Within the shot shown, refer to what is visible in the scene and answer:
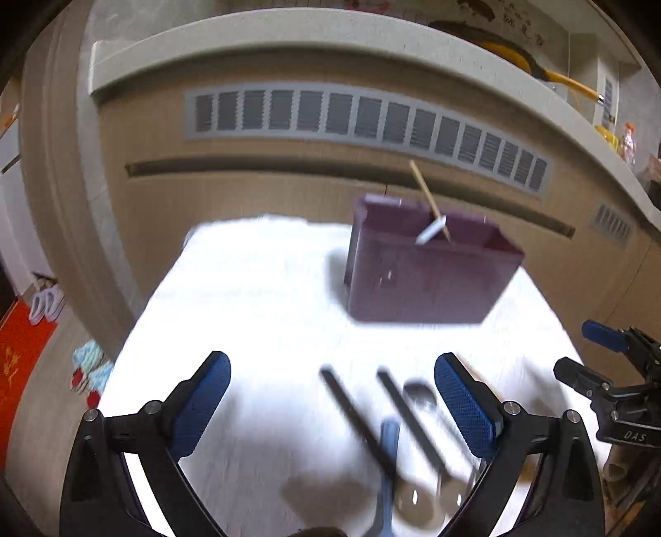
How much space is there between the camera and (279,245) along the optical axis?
1.130ft

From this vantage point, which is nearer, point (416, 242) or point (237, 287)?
point (416, 242)

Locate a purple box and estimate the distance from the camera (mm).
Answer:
[430, 273], 217 mm

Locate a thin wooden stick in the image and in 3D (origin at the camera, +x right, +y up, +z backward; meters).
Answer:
[431, 200], at (0.109, 0.085, -0.251)

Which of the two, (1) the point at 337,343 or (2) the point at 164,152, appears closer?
(1) the point at 337,343

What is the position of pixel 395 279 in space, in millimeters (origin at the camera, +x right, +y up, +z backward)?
(57, -1, -221)

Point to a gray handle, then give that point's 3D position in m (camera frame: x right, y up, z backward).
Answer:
[431,230], at (0.106, 0.052, -0.253)

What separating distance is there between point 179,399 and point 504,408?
0.354 ft

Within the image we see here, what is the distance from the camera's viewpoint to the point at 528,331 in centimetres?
27.0

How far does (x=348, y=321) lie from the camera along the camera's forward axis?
0.848 ft

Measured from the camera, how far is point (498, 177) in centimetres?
30.9

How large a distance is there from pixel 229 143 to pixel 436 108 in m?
0.28

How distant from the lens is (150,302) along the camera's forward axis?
0.24m

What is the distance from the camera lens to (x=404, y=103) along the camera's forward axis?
260 mm

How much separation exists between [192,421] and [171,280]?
0.26 m

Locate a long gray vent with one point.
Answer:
(368, 124)

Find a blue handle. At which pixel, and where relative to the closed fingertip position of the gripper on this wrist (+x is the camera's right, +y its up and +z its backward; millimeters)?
[388, 446], offset (44, -92, -29)

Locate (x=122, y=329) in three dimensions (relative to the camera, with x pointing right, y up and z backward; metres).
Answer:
(-0.452, -0.109, -0.405)

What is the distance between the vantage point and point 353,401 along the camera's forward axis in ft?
0.62

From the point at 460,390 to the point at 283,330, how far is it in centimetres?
18.6

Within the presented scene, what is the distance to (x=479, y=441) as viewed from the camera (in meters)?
0.06

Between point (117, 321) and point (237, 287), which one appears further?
point (117, 321)
